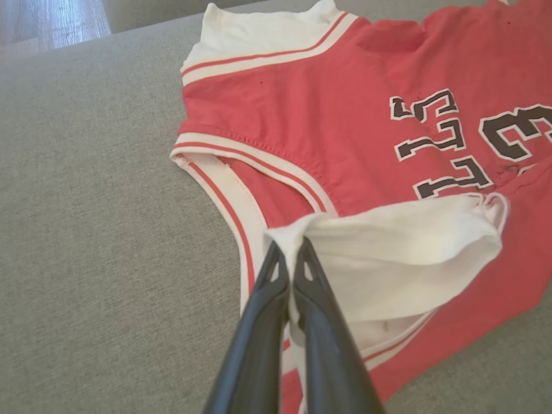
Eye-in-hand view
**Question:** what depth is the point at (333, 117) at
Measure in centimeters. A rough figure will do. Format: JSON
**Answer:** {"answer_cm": 21}

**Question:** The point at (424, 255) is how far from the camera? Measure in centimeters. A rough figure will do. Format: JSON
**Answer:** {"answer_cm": 12}

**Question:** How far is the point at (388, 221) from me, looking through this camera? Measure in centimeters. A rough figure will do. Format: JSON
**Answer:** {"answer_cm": 12}

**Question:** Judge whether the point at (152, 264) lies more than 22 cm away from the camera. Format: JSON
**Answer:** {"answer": false}

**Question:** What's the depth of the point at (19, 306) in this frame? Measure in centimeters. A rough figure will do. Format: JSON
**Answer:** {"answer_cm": 16}

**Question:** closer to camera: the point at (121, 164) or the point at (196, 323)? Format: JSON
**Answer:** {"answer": "point at (196, 323)"}

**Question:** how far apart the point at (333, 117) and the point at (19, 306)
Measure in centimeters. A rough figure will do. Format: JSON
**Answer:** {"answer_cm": 23}

